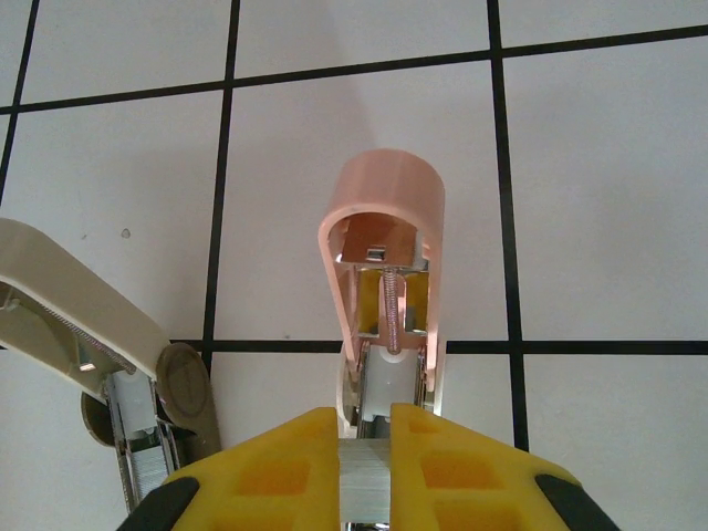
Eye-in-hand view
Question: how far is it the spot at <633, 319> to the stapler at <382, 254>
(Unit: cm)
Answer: About 9.2 cm.

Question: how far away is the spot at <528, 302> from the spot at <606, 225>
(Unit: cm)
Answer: About 3.4 cm.

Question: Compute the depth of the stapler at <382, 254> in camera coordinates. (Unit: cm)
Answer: About 7.7 cm.

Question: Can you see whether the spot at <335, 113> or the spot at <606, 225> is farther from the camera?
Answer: The spot at <335, 113>.

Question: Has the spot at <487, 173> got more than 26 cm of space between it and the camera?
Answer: No.

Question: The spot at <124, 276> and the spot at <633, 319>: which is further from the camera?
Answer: The spot at <124, 276>.

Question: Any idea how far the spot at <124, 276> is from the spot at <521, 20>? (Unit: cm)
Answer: About 16.9 cm.

